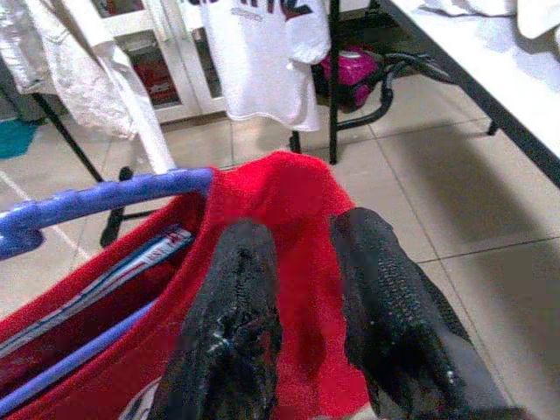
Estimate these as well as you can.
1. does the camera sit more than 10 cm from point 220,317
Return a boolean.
false
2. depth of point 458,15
34.4 cm
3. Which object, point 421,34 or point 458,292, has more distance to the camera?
point 458,292
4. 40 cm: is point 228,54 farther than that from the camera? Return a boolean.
true
